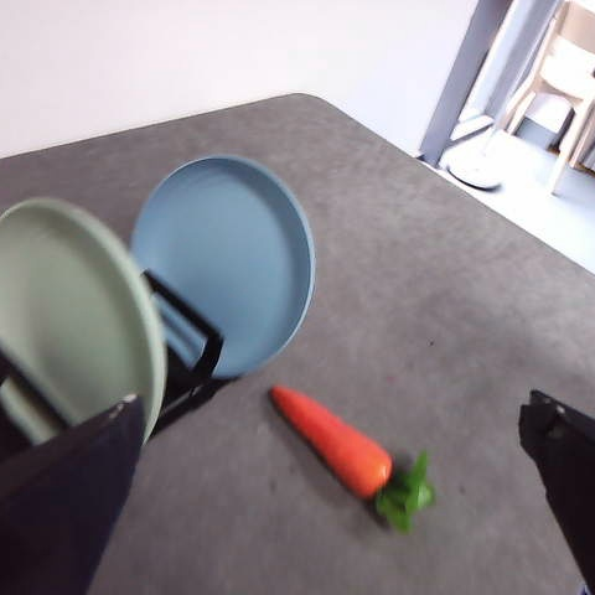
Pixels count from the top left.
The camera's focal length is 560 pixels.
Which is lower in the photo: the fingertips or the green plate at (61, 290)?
The fingertips
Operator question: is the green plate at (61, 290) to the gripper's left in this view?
Yes
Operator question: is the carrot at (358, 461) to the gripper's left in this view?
No
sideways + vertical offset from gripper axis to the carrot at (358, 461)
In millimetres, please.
20 right; 236 down
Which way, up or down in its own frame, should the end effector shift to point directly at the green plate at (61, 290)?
down
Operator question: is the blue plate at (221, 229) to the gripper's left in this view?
Yes
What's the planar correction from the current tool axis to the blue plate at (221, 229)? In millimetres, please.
111 left; 56 down
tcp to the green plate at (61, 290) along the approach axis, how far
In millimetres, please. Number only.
310
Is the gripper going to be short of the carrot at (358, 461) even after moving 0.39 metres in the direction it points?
No
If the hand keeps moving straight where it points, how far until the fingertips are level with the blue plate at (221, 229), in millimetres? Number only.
418
